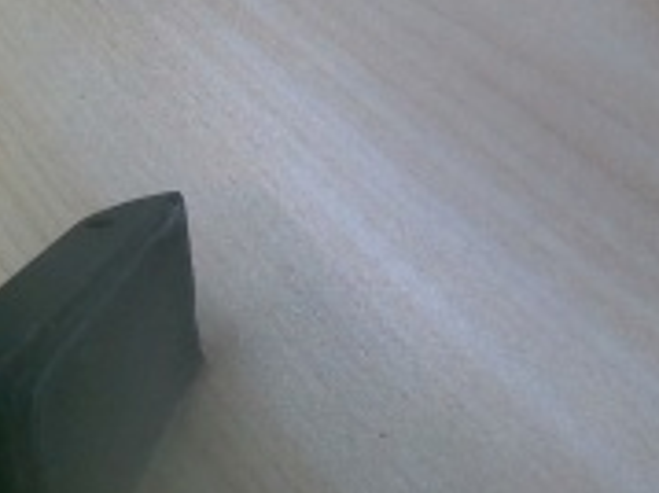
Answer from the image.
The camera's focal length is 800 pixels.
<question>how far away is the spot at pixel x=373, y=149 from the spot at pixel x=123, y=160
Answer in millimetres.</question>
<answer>Approximately 36 mm.</answer>
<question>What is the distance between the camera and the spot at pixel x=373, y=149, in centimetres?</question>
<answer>Its depth is about 11.6 cm.</answer>
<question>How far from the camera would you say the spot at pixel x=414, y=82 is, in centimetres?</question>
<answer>I'd say 11.9 cm.</answer>
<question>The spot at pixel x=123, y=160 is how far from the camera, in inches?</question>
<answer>Approximately 4.8 in.</answer>
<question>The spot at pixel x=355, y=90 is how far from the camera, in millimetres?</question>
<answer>Close to 120 mm.</answer>
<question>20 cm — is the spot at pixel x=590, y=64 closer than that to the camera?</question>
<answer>Yes</answer>
